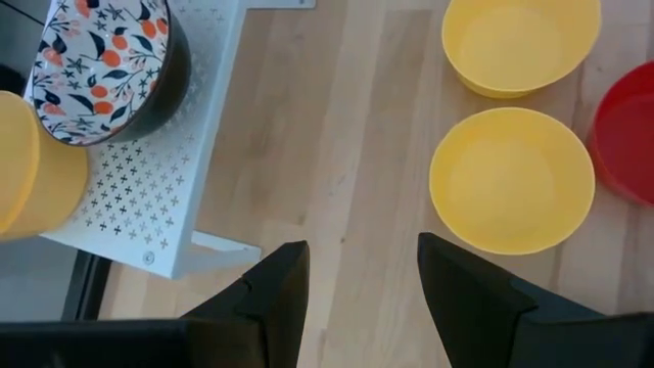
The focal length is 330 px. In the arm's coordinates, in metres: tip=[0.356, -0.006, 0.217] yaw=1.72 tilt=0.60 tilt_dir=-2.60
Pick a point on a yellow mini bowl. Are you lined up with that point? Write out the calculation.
Yellow mini bowl: pixel (512, 177)
Where the gripper would land if lowered vertically: (400, 251)
Offset right in the picture ≈ 0.106 m
Offset up in the picture ≈ 0.066 m
Picture right, in the arm's axes = (cos(yaw), sin(yaw)) = (cos(1.72), sin(1.72)) = (-0.149, 0.989)
Picture up, in the arm's axes = (-sin(yaw), cos(yaw)) = (-0.989, -0.149)
Move = offset right × picture right + offset up × picture up = 0.106 × (-0.149, 0.989) + 0.066 × (-0.989, -0.149) = (-0.081, 0.095) m
New position = tip + move = (0.356, -0.006) + (-0.081, 0.095) = (0.275, 0.089) m
Distance to move = √((-0.081)² + 0.095²) = 0.125 m
Lined up (within 0.02 m)? 0.125 ≥ 0.02, so no
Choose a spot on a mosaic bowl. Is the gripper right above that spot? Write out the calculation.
Mosaic bowl: pixel (112, 67)
Where the gripper would land if lowered vertically: (400, 251)
Offset right in the picture ≈ -0.201 m
Offset up in the picture ≈ 0.137 m
Picture right, in the arm's axes = (cos(yaw), sin(yaw)) = (cos(1.72), sin(1.72)) = (-0.149, 0.989)
Picture up, in the arm's axes = (-sin(yaw), cos(yaw)) = (-0.989, -0.149)
Move = offset right × picture right + offset up × picture up = -0.201 × (-0.149, 0.989) + 0.137 × (-0.989, -0.149) = (-0.106, -0.219) m
New position = tip + move = (0.356, -0.006) + (-0.106, -0.219) = (0.250, -0.225) m
Distance to move = √((-0.106)² + (-0.219)²) = 0.243 m
Lined up (within 0.02 m)? 0.243 ≥ 0.02, so no
